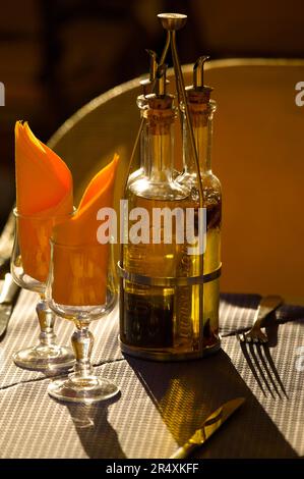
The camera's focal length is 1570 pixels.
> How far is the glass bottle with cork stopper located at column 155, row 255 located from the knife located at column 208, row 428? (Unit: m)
0.193
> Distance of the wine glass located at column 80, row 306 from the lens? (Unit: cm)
133.5
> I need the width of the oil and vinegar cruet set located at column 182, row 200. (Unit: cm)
8.2
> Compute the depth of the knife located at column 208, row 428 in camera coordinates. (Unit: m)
1.279
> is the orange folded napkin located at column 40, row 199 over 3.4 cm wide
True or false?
true
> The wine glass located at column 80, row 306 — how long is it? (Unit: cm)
13.3
